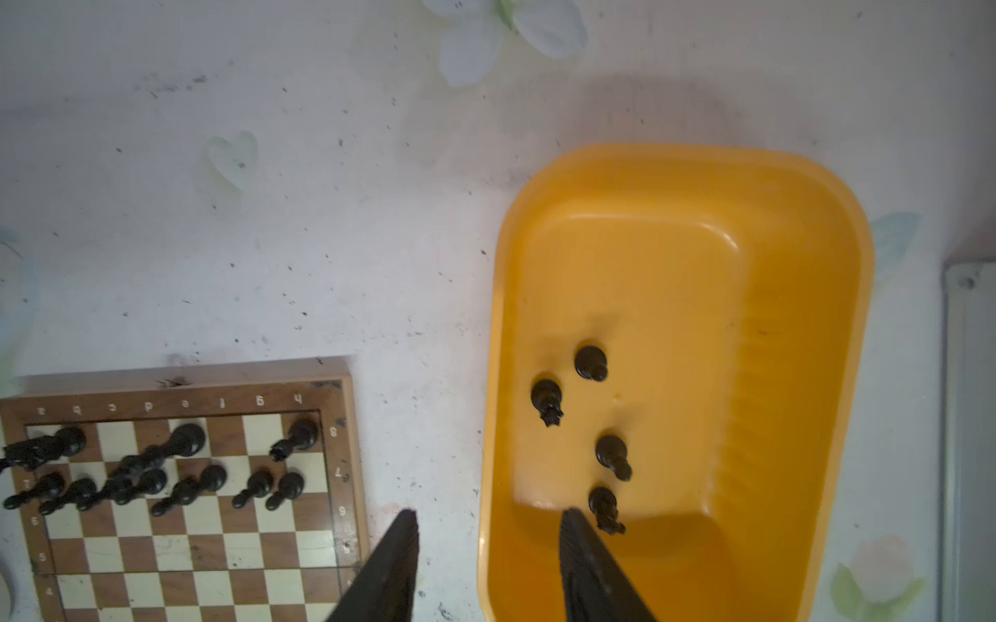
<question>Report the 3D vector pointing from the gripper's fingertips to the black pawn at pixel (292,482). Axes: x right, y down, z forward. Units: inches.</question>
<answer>(-4.9, 1.7, 5.1)</answer>
